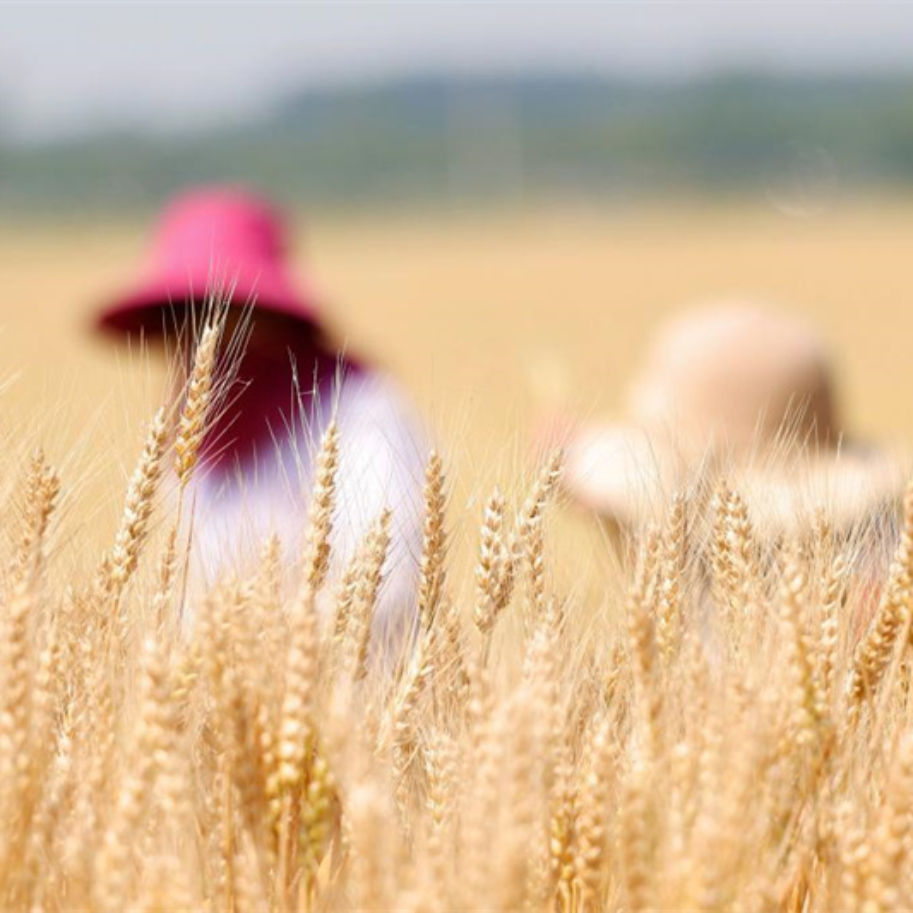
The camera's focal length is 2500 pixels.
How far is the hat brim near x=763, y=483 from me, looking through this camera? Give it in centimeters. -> 233 cm
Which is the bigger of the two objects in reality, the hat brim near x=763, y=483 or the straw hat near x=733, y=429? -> the straw hat
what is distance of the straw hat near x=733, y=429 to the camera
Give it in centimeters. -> 335 cm
